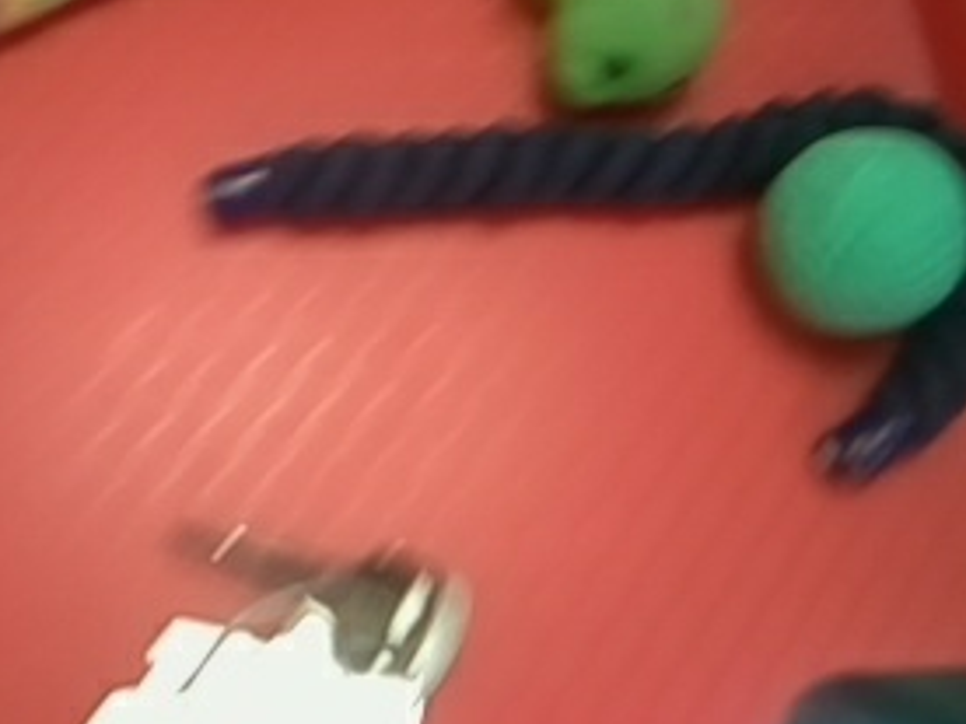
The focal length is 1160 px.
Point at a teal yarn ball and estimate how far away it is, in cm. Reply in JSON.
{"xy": [869, 218], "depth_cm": 22.2}
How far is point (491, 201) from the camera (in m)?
0.246
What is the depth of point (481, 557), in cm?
24.1
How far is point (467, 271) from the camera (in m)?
0.252
